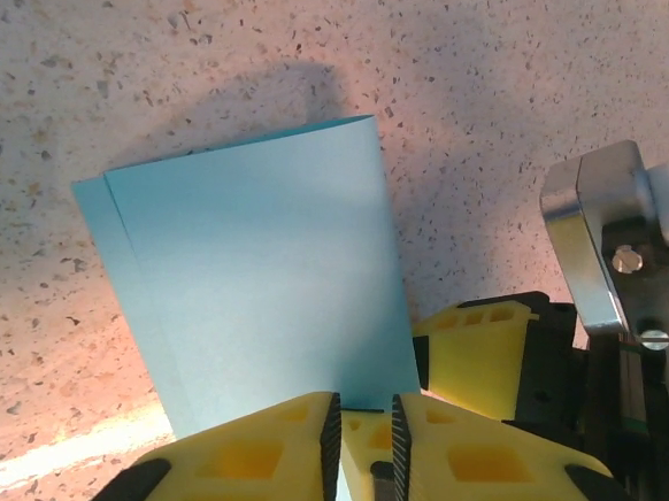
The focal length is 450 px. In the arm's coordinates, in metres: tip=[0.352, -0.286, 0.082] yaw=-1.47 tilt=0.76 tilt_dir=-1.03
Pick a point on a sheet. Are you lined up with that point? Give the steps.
Sheet: at (256, 272)
Going straight down, the gripper lands at: (238, 333)
Error right in the image ≈ 0.005 m
Error up in the image ≈ 0.020 m
Image right, in the arm's axes = (cos(yaw), sin(yaw)) = (cos(-1.47), sin(-1.47)) = (0.101, -0.995)
Image up, in the arm's axes = (-sin(yaw), cos(yaw)) = (0.995, 0.101)
Move = error right × image right + error up × image up = 0.005 × (0.101, -0.995) + 0.020 × (0.995, 0.101) = (0.020, -0.003) m
Goal = tip + move = (0.352, -0.286) + (0.020, -0.003) = (0.372, -0.289) m
Distance to move = √(0.020² + (-0.003)²) = 0.02022 m
Lined up (within 0.02 m)? 0.02022 ≥ 0.02, so no
